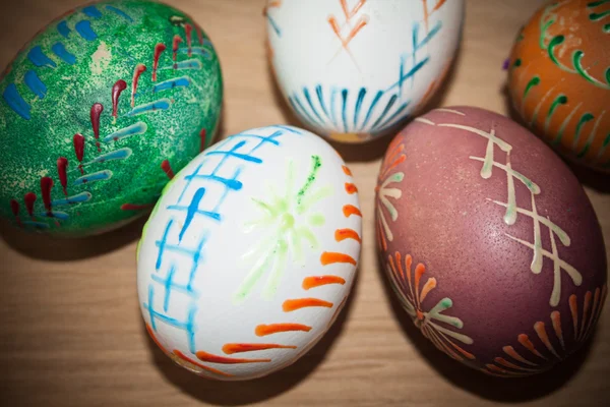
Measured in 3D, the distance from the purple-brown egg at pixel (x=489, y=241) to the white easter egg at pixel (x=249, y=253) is 1.9 inches.
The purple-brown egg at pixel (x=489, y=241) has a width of 1.7 inches.
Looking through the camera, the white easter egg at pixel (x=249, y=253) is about 4.5 inches away.
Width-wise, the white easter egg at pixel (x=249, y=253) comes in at 1.7 inches.
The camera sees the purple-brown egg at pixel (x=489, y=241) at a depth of 4.7 inches.
